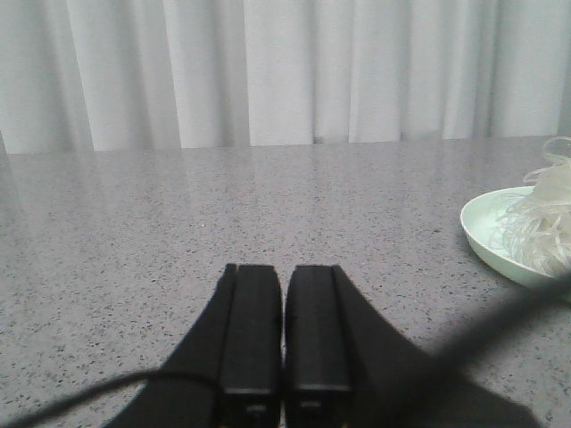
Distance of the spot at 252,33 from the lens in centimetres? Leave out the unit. 65.2
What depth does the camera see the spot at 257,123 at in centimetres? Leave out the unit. 70.4
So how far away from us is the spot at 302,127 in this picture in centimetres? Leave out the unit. 70.5
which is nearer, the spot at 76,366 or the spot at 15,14 spot at 76,366
